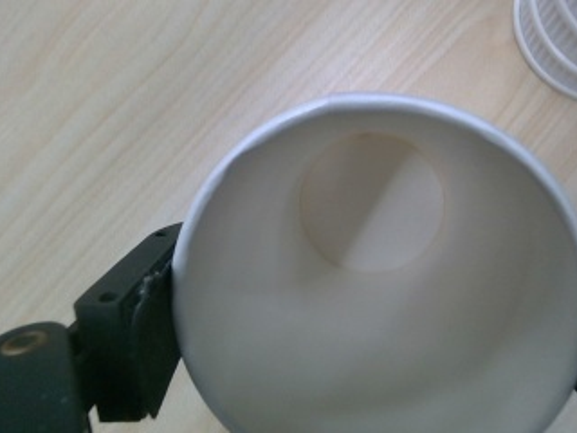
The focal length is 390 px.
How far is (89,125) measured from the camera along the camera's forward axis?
0.187 meters

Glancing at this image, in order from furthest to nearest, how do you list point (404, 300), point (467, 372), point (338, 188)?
point (338, 188) → point (404, 300) → point (467, 372)

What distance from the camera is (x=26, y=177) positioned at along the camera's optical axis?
18.9 centimetres

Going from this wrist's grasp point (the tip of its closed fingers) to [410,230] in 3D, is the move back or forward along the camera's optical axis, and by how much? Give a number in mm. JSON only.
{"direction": "forward", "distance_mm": 32}

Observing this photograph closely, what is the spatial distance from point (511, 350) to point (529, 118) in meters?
0.119

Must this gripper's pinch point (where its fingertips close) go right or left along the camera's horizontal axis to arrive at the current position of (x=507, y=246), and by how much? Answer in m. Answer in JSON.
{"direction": "right", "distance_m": 0.032}

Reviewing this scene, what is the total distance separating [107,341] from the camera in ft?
0.214

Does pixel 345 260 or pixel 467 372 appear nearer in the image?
pixel 467 372

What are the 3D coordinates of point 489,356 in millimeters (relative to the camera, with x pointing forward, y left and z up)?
(86, -46, -32)

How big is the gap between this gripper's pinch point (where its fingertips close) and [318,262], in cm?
3.6

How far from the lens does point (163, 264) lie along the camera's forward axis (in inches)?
3.08

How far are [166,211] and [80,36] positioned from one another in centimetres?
9.6

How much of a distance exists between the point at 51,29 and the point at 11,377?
0.192 metres

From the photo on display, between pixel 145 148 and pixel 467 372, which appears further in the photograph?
pixel 145 148

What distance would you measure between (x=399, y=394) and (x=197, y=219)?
63 millimetres

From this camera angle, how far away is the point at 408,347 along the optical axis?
103mm

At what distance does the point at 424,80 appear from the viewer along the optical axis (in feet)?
0.549

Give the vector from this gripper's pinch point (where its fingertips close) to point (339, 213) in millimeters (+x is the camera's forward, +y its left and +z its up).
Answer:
(39, -1, 7)

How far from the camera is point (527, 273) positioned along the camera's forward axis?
0.263 ft

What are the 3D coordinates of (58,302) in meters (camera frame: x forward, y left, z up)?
(0.182, 0.103, -0.039)

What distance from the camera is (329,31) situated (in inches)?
6.89

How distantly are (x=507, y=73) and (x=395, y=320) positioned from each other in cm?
12.2

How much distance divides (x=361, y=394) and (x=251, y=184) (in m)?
0.057

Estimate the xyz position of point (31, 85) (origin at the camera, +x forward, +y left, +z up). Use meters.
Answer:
(0.193, 0.122, 0.062)

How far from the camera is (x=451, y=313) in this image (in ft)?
0.330

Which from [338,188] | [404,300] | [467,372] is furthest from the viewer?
[338,188]

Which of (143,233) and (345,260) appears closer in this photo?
(345,260)
